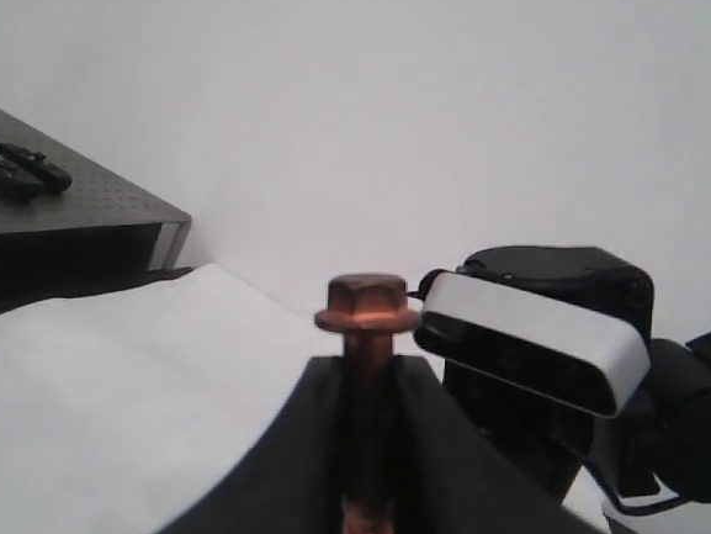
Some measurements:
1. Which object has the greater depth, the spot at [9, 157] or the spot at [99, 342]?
spot at [9, 157]
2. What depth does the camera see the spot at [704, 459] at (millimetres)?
269
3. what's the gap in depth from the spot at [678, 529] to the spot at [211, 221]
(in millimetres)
155
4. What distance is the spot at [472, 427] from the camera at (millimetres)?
90
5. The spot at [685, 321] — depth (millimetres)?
677
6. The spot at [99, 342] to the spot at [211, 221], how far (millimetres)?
321
